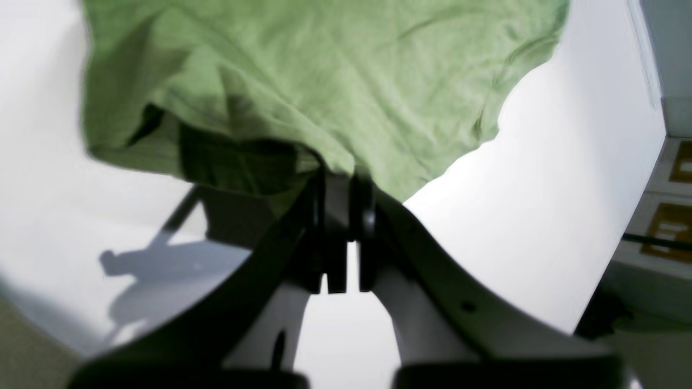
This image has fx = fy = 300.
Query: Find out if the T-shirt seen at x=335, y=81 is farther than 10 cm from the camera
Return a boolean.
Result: True
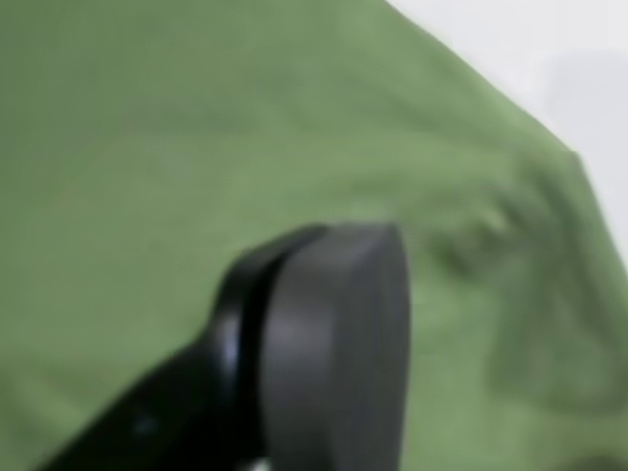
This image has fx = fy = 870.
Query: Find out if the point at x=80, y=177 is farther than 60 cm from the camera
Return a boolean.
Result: False
